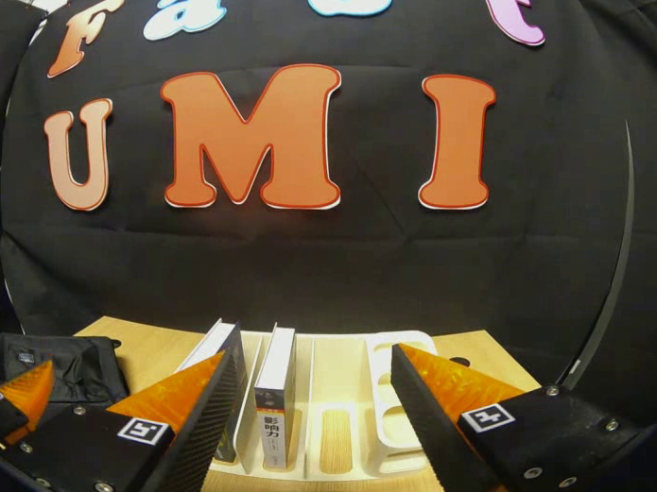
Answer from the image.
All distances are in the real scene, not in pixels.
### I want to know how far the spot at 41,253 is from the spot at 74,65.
~66.8cm.

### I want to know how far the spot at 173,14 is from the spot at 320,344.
~84.8cm.

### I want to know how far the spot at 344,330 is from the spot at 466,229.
~38.1cm.

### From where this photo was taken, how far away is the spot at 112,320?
~70.6cm.

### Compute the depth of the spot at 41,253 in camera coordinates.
~63.7cm.

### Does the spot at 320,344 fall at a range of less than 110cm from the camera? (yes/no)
Yes.

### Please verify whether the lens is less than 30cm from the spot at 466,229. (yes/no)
No.

